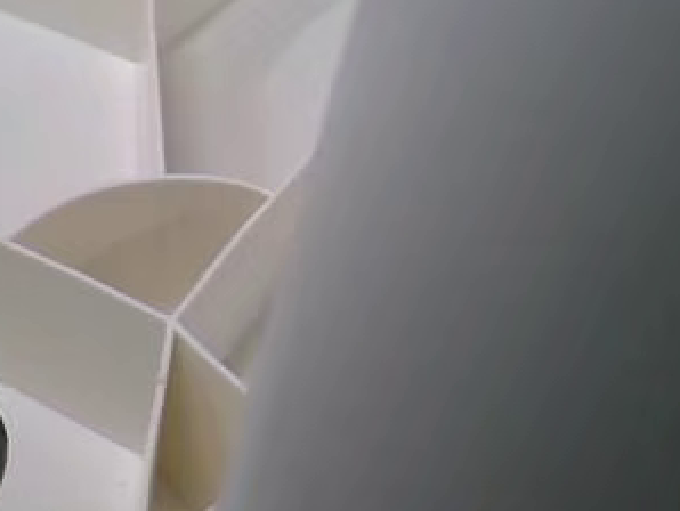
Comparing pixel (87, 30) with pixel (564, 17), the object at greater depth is pixel (87, 30).
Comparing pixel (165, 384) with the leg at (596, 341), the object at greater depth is pixel (165, 384).
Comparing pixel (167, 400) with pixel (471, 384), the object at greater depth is pixel (167, 400).
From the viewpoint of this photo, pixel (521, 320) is 5.6 cm away.
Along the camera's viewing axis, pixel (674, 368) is 5.5 cm out.
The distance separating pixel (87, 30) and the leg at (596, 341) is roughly 17.6 cm.
